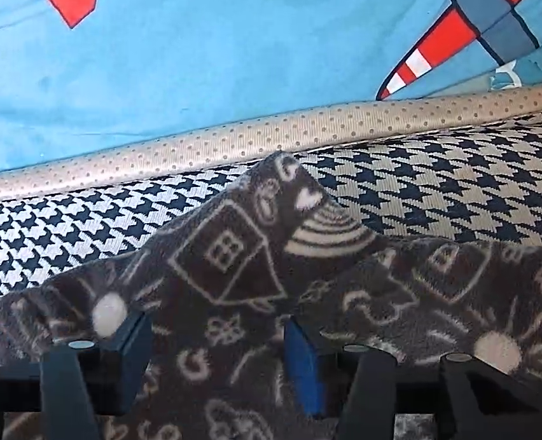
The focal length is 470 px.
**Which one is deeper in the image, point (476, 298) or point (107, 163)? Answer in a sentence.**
That's point (107, 163).

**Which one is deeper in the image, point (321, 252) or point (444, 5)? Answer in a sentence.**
That's point (444, 5).

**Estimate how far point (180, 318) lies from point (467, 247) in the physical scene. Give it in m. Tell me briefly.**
Around 0.119 meters.

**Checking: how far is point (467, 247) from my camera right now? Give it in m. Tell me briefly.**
Close to 0.186 meters.

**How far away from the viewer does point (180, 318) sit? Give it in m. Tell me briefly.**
0.171 meters or so.

